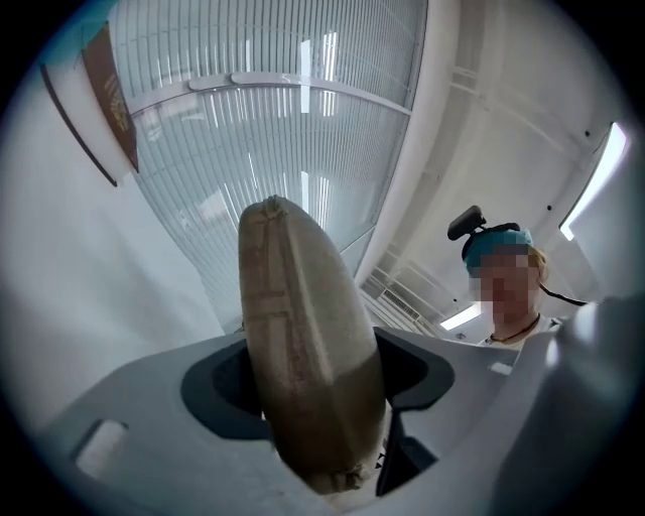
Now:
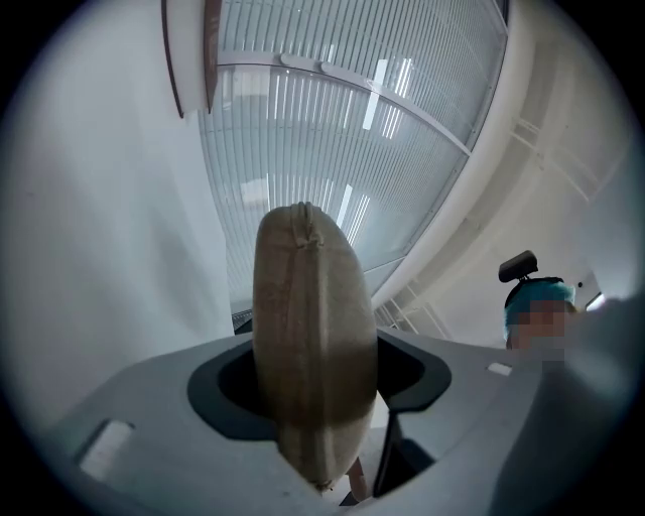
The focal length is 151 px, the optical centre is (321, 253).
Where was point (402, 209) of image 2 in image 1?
[359, 182]
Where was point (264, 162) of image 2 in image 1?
[211, 180]
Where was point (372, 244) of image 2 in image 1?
[340, 222]
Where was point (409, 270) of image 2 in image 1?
[384, 236]
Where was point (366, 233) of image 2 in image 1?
[334, 212]
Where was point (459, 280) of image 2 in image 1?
[433, 233]
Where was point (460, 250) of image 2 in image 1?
[427, 205]
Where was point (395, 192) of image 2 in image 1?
[348, 169]
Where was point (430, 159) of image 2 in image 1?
[375, 128]
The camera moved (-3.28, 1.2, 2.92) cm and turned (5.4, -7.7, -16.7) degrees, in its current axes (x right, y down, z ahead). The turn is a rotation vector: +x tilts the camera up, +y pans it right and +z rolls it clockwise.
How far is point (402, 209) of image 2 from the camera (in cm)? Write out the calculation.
In image 1: (359, 182)
Lens distortion: too large to triangulate
Depth by eye ~ 88.1 cm
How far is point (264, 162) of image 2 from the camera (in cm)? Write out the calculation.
In image 1: (211, 180)
Lens distortion: too large to triangulate
Depth by eye ~ 39.3 cm
